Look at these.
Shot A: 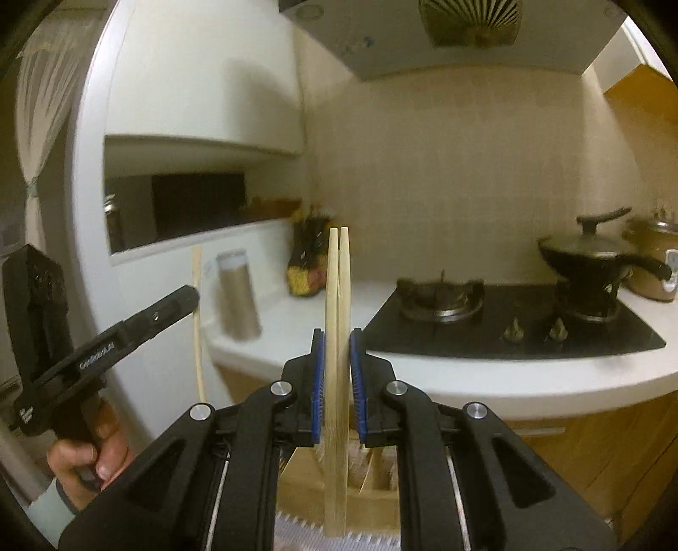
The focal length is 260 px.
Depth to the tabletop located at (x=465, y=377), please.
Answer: about 13.4 in
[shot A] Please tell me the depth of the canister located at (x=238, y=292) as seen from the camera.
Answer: about 20.7 in
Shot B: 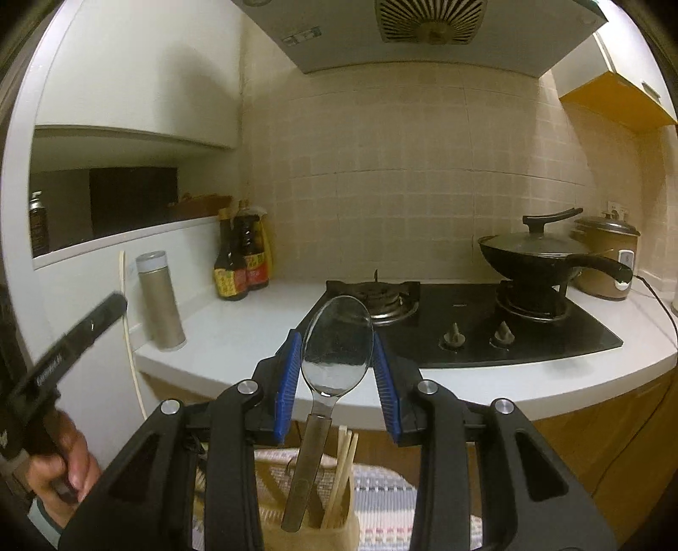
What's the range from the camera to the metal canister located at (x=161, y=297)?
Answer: about 16.6 in
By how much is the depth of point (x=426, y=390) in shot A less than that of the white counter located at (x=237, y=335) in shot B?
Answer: 7.1 in
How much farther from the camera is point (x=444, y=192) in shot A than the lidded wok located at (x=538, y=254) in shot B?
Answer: 14.8 in
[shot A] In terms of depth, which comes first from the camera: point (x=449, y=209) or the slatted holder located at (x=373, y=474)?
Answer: the slatted holder located at (x=373, y=474)
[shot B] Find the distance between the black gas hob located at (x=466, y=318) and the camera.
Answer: about 19.8 in
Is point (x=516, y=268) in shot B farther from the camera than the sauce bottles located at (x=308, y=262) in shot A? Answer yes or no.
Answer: no
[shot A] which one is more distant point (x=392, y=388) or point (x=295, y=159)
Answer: point (x=295, y=159)
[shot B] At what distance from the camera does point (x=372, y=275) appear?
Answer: about 34.3 in
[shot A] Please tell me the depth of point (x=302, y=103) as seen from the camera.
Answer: about 34.9 in
